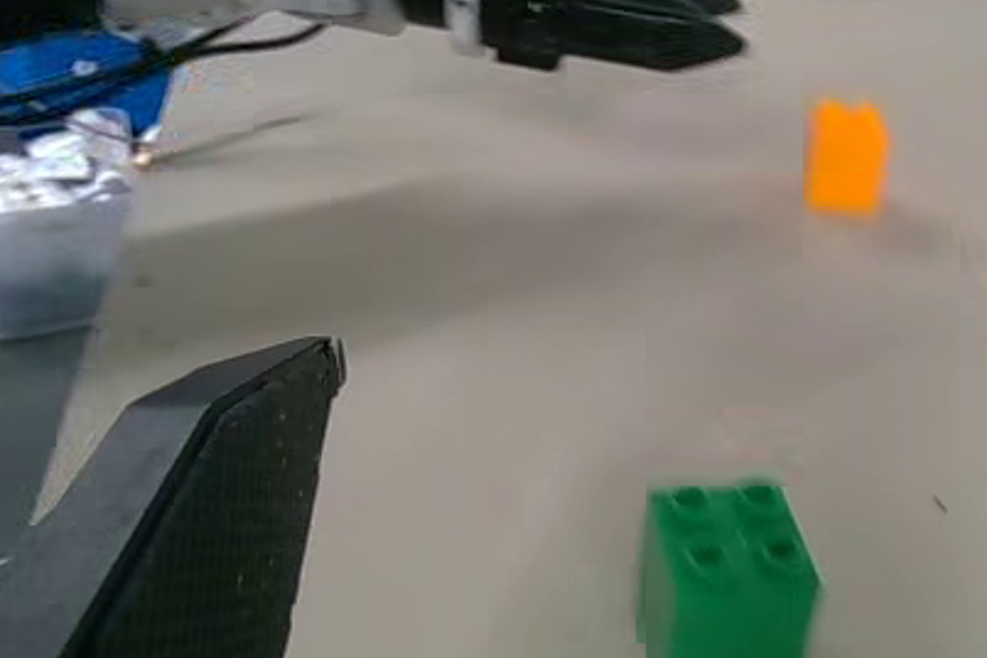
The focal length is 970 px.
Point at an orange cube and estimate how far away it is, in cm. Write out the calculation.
Location: (850, 141)
Edge pixels: (843, 213), (851, 107)
Size in the image = √((851 - 843)² + (213 - 107)²) = 106 px
True size ≈ 4.6 cm
Distance = focal length · true size / size in the image = 970 · 4.6 / 106 = 42.1 cm
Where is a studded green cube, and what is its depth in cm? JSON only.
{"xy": [730, 583], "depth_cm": 20.1}
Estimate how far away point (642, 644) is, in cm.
23.0
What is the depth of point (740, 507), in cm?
21.6
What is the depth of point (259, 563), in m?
0.079
